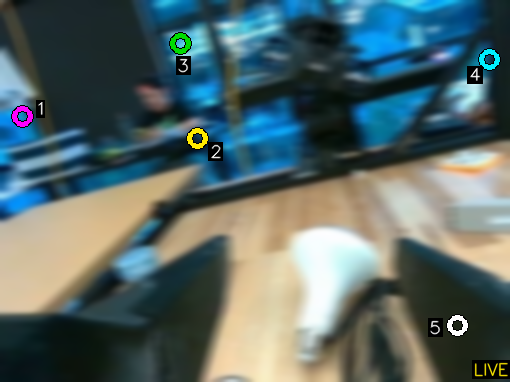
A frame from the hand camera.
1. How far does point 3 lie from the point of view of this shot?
2.316 metres
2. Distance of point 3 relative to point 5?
2.518 metres
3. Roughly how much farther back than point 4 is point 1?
1.789 metres
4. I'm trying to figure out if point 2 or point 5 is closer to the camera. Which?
Point 5
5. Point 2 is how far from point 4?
1.498 metres
